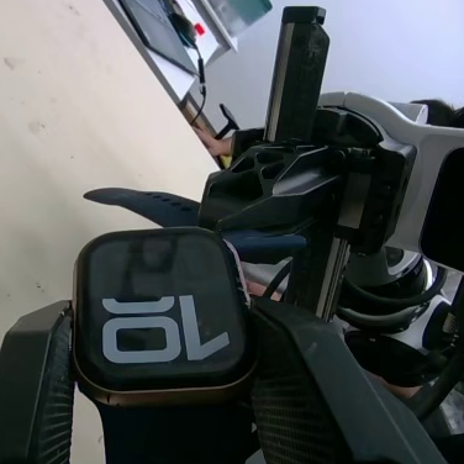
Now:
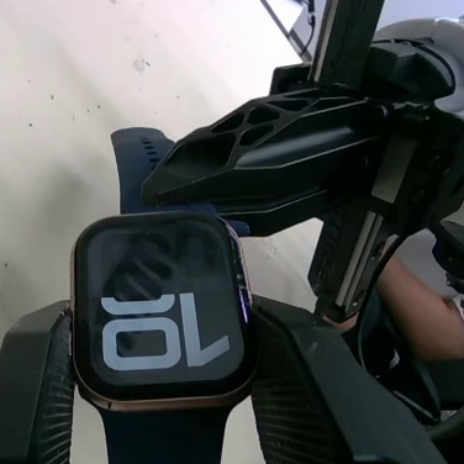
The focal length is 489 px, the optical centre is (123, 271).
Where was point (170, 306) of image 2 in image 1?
moved
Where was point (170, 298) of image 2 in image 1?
moved
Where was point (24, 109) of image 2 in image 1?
out of view
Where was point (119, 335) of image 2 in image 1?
moved
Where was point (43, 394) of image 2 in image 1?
on the gripper
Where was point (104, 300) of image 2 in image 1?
moved
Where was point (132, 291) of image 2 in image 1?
moved
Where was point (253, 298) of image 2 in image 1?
on the gripper
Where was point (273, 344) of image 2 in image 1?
on the gripper
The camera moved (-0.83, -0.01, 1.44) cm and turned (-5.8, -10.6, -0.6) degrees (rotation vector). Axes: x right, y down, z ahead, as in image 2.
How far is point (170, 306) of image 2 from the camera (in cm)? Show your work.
In image 1: it moved, so can't triangulate
Depth by eye ~ 9.2 cm
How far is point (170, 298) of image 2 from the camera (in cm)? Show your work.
In image 1: it moved, so can't triangulate
Depth by eye ~ 9.3 cm
